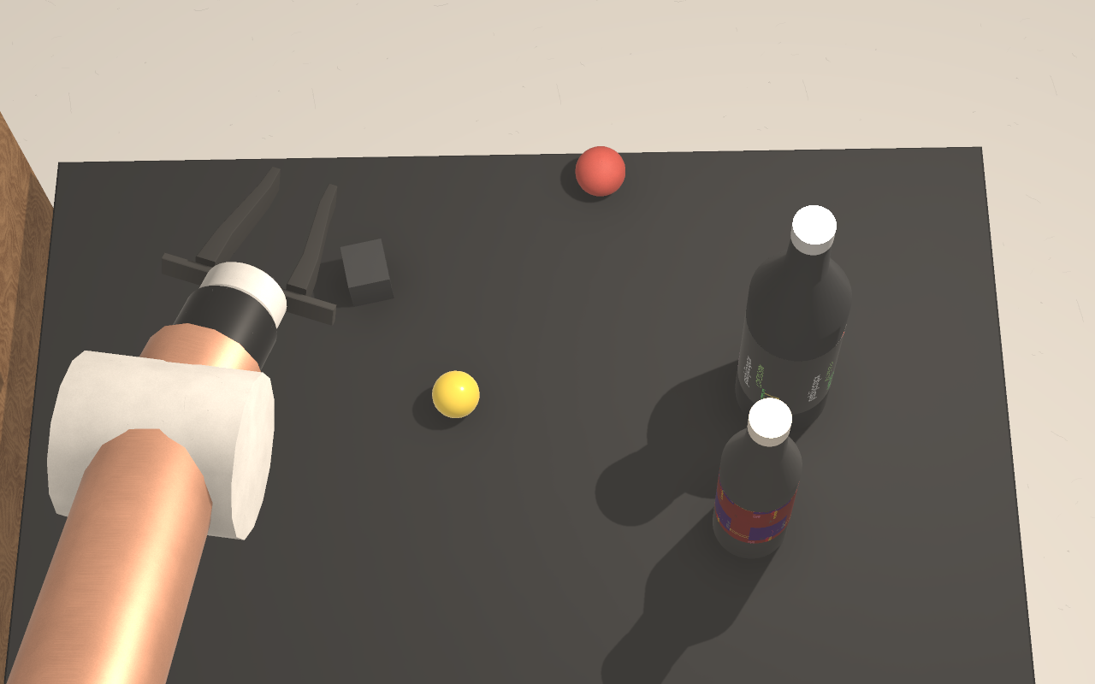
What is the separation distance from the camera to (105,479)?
1222mm

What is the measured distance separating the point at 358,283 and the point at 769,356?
0.36 meters

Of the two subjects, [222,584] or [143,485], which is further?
[222,584]

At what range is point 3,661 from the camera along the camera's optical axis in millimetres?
1710

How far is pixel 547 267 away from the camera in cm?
172.7

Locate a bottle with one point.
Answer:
(757, 483)

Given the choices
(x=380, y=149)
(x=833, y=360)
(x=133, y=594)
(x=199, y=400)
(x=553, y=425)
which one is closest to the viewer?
(x=133, y=594)

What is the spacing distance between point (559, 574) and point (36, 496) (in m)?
0.43

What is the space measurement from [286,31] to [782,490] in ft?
5.28

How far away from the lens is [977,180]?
174.8 cm

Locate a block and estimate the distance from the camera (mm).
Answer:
(367, 273), 1688 mm

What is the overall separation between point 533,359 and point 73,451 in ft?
1.71

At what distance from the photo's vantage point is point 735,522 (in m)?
1.55

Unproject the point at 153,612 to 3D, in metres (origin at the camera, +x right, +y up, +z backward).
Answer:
(-0.222, -0.152, -1.148)

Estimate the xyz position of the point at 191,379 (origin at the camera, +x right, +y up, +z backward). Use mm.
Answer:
(-223, -23, -1279)

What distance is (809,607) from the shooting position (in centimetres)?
160.3

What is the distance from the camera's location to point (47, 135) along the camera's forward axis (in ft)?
9.33

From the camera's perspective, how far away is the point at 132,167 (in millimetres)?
1778

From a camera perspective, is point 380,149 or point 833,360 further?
point 380,149
